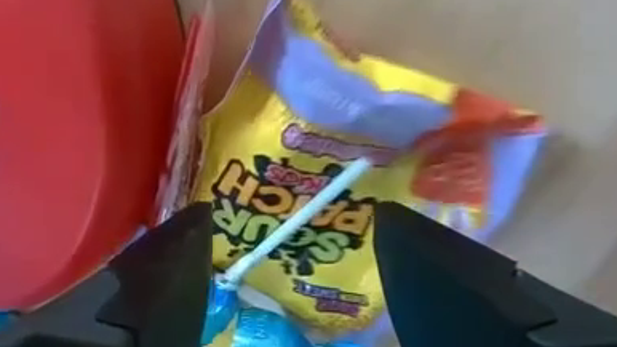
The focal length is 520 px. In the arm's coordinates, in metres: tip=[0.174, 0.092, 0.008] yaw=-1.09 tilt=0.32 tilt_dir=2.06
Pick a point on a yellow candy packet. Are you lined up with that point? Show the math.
Yellow candy packet: at (323, 106)
Spot straight below the gripper: (311, 209)
Error right in the picture: about 0.002 m
Error up in the picture: about 0.026 m
Picture right, in the arm's axes = (cos(yaw), sin(yaw)) = (cos(-1.09), sin(-1.09)) = (0.462, -0.887)
Picture up, in the arm's axes = (-sin(yaw), cos(yaw)) = (0.887, 0.462)
Move = error right * picture right + error up * picture up = 0.002 * (0.462, -0.887) + 0.026 * (0.887, 0.462) = (0.024, 0.010) m
Goal = tip + move = (0.174, 0.092) + (0.024, 0.010) = (0.198, 0.102) m
Length of the move = sqrt(0.024^2 + 0.010^2) = 0.026 m
Lined up (within 0.02 m)? 0.026 >= 0.02, so no
